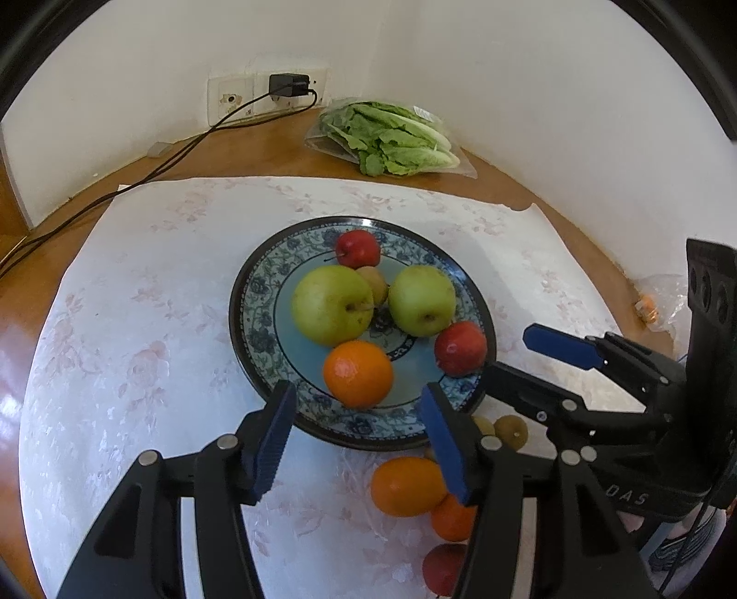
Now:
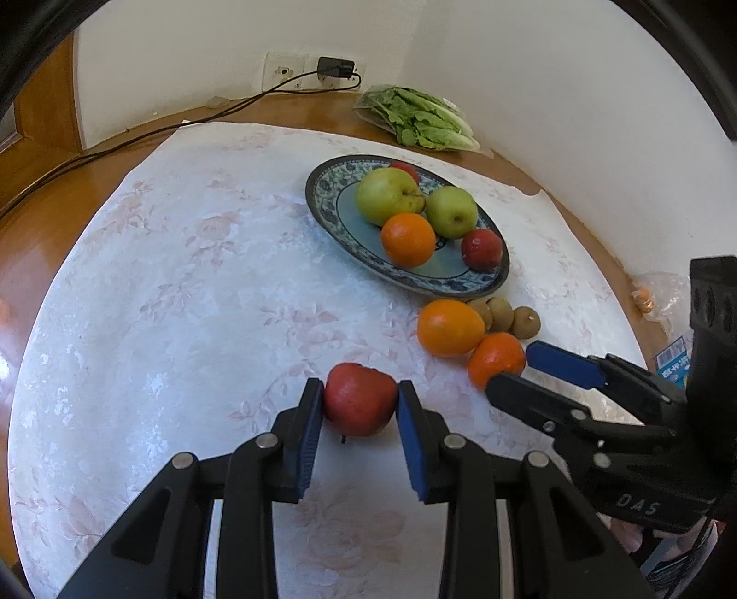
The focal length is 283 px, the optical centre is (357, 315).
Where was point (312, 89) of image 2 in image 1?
[266, 112]
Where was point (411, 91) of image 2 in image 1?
[374, 106]
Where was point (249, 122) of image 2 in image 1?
[188, 176]
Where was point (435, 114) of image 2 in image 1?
[404, 130]
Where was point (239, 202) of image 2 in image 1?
[165, 324]
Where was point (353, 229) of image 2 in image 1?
[294, 353]
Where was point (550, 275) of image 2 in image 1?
hidden
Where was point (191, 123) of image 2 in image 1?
[128, 189]
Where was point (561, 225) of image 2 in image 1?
[559, 247]
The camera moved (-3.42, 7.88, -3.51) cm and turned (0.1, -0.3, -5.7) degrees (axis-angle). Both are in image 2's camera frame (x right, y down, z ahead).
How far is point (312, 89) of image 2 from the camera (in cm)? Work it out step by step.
Same point in image 1: (266, 112)
Lens distortion: too large to triangulate
Depth by eye ~ 44.0 cm
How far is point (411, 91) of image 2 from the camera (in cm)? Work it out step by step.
Same point in image 1: (374, 106)
Lens distortion: too large to triangulate
Depth by eye ~ 34.3 cm
